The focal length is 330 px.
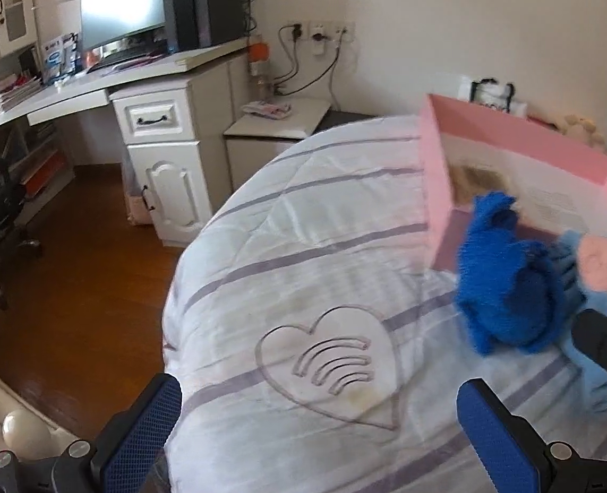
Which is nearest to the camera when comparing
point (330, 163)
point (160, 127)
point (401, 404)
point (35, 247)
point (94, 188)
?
point (401, 404)

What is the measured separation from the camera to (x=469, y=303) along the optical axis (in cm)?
13.8

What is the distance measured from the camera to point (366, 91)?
1.220m

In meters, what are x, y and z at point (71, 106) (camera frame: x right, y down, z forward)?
(-0.866, -0.560, 0.958)

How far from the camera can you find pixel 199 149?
983 mm

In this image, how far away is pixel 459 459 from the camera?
0.327 ft

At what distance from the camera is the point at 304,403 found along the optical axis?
121 mm

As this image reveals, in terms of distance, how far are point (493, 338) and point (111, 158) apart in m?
2.230

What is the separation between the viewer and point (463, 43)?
3.213 feet

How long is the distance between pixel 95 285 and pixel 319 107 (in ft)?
3.688

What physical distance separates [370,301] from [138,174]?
3.812 feet

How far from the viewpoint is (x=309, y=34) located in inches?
43.61

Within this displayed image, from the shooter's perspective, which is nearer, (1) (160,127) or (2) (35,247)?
(1) (160,127)

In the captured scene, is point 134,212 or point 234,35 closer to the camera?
point 234,35

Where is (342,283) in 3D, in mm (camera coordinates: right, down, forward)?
(19, 18, 165)

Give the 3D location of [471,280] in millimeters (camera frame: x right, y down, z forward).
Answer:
(69, 12, 126)

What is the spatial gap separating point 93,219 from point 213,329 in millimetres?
1736

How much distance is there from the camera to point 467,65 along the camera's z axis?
1.030 meters

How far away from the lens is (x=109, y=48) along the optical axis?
120.0cm

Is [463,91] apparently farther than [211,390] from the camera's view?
Yes

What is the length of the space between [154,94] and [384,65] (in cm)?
82.1

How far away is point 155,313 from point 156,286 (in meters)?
0.130

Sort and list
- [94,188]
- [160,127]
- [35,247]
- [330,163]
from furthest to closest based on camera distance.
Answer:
[94,188]
[35,247]
[160,127]
[330,163]
